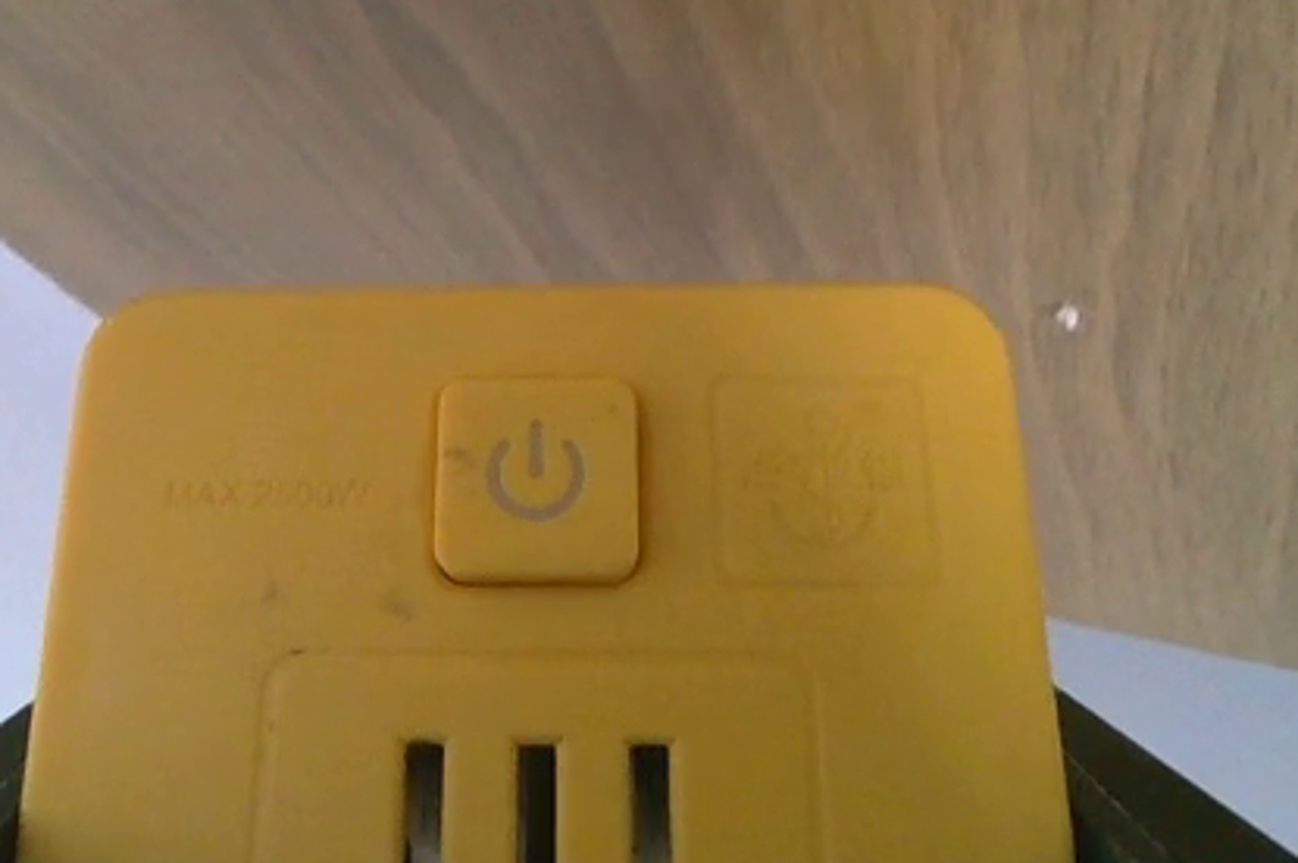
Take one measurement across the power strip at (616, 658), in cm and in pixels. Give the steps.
True size ≈ 5.7 cm
Opposite edges: (45, 658), (1046, 658)
Size in pixels = 1046 - 45 = 1001 px
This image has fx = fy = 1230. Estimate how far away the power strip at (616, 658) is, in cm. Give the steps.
Distance from the camera = focal length · true size / size in pixels = 1230 · 5.7 / 1001 = 7.0 cm
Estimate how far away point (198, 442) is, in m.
0.07
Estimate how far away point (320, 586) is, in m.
0.07
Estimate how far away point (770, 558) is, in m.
0.07
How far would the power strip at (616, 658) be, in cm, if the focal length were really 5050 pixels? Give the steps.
Distance from the camera = focal length · true size / size in pixels = 5050 · 5.7 / 1001 = 28.8 cm
